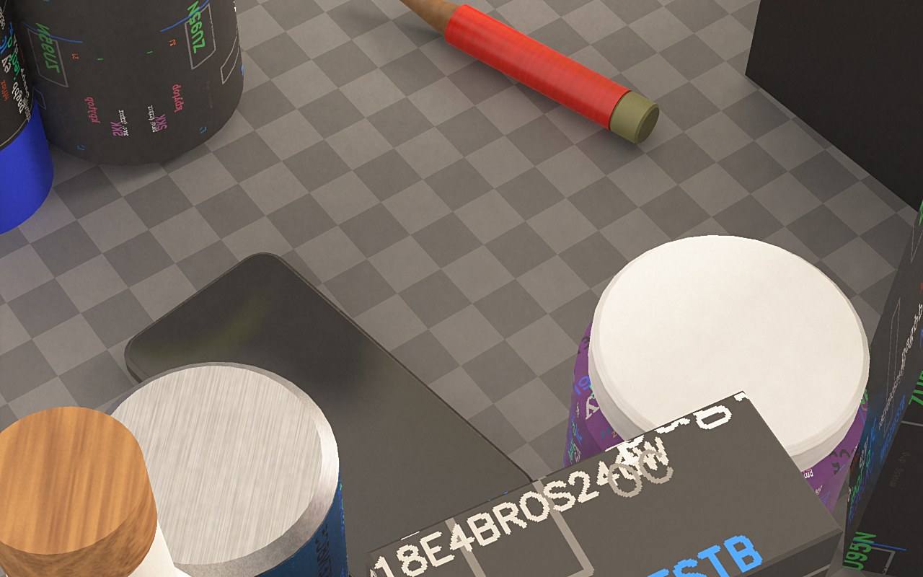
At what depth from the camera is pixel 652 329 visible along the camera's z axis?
443mm

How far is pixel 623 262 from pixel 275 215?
13.0cm

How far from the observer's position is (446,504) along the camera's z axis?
553 mm

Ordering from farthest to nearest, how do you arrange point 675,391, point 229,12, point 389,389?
point 229,12 > point 389,389 > point 675,391

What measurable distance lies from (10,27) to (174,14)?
5.5 centimetres

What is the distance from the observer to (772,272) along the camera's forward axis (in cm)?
45.4

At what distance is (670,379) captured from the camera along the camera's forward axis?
433mm

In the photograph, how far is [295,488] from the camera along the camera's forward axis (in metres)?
0.425

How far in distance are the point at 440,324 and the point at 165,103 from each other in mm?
129

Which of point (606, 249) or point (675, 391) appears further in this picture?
point (606, 249)

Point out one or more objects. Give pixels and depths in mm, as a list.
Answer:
- marker (541, 68): 661 mm

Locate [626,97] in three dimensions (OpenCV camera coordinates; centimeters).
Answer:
(6.3, -7.3, 65.0)

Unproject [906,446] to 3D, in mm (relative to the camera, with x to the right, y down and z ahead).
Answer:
(127, 45, 490)

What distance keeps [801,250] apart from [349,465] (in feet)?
0.622

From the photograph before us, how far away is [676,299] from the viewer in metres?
0.448

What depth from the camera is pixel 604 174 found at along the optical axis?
650mm

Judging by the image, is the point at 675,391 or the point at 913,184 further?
the point at 913,184

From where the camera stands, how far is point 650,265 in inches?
17.92
